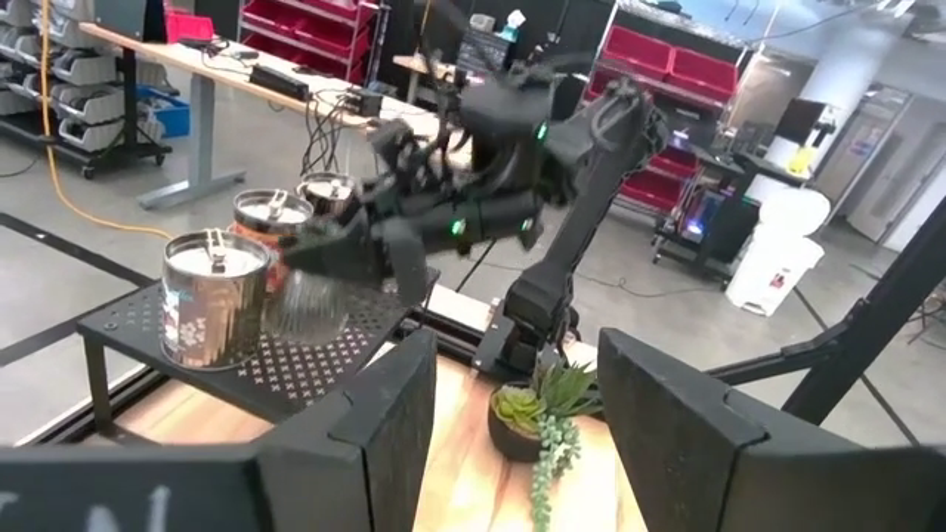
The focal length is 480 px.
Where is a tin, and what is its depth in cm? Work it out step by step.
Pixel: (215, 260)
Endpoints: (206, 370), (220, 230)
Span in the image = sqrt((220 - 206)^2 + (370 - 230)^2) = 141 px
True span ≈ 11.5 cm
Distance from the camera = focal length * true span / span in the image = 480 * 11.5 / 141 = 39.1 cm
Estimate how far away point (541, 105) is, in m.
0.34
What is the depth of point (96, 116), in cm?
239.4
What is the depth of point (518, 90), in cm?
35.2
